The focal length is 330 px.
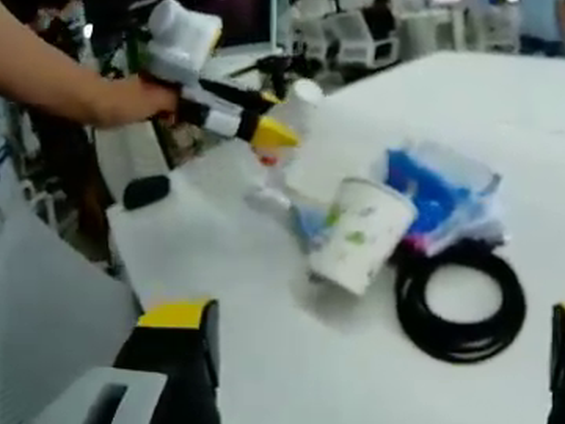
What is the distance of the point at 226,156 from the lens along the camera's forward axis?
624 mm

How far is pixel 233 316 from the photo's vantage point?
0.967 ft

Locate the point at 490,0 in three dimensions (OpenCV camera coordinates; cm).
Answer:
(255.7, -273.5, 302.9)

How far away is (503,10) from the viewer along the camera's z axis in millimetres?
2835

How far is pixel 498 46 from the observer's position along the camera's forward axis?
2.903 m

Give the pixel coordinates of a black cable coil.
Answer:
(460, 303)

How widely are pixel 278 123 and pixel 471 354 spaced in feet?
0.900

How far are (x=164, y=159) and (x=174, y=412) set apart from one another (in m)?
1.837

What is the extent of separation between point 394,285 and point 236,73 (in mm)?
533

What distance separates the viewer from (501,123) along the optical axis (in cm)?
44.6

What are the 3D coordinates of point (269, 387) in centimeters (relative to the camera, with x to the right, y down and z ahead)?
(-1.8, 13.0, 22.5)

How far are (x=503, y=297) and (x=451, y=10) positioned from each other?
152.07 inches

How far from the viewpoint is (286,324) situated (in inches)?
10.68

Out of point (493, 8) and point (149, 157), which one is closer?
point (149, 157)

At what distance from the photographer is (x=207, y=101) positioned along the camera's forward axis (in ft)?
1.027

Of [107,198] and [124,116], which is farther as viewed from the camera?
[107,198]

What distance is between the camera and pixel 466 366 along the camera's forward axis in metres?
0.184
